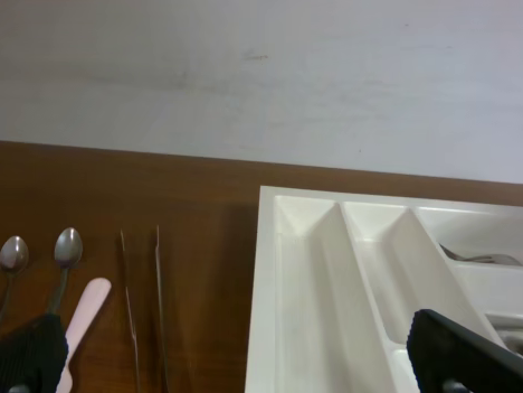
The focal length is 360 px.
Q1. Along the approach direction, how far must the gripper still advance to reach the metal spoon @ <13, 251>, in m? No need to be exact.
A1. 0.23 m

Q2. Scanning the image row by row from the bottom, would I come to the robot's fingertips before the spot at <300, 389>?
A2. no

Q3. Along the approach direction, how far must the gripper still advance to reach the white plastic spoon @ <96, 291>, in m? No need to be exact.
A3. 0.19 m

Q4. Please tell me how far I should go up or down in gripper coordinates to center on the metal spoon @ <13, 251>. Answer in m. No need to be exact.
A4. down by 0.13 m

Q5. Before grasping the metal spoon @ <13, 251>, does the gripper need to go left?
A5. yes

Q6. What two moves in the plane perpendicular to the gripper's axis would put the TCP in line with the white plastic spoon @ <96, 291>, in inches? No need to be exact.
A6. left by 5 in / down by 6 in

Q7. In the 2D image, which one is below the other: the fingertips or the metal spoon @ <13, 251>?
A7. the fingertips

